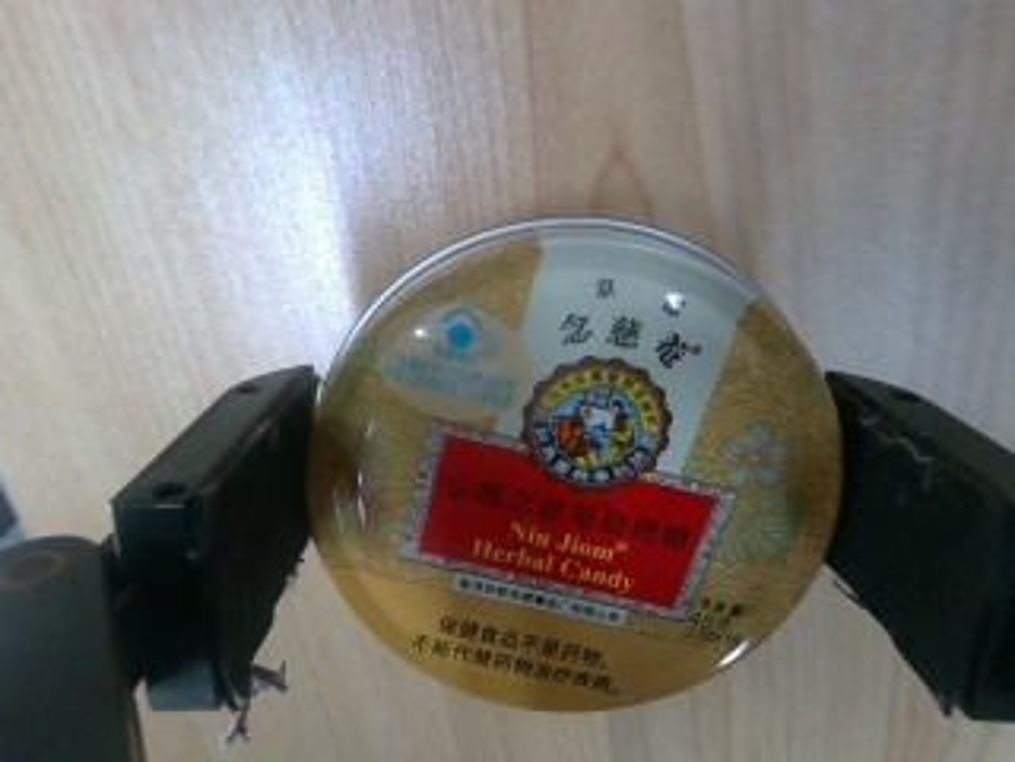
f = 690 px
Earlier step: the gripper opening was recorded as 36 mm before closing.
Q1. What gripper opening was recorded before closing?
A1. The recorded gripper opening was 36 mm.

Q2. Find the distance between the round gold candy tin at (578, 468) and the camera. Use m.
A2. 0.080 m

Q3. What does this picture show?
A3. A round, mostly gold tin of Nin Jiom Herbal Candy sits between two black gripper jaws over a light wood-grain surface.

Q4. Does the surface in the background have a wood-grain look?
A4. Yes, it does.

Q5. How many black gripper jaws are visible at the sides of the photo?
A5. Two jaws

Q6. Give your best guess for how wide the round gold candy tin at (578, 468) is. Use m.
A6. 0.063 m

